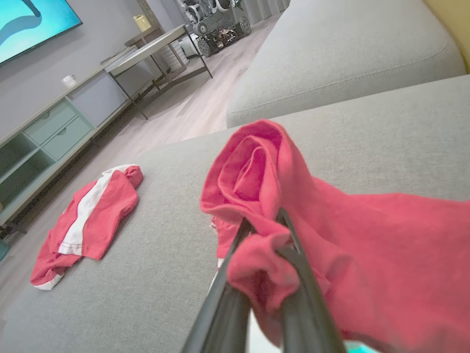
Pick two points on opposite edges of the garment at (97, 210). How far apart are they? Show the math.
Actual size ≈ 24.9 cm
Edges: (45, 290), (128, 164)
Size in the image = √((128 - 45)² + (290 - 164)²) = 151 px
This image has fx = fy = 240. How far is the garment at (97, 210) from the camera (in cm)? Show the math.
Distance = focal length × actual size / size in the image = 240 × 24.9 / 151 = 39.6 cm
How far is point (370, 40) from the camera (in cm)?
52.5
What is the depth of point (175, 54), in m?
2.945
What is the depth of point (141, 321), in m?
0.256
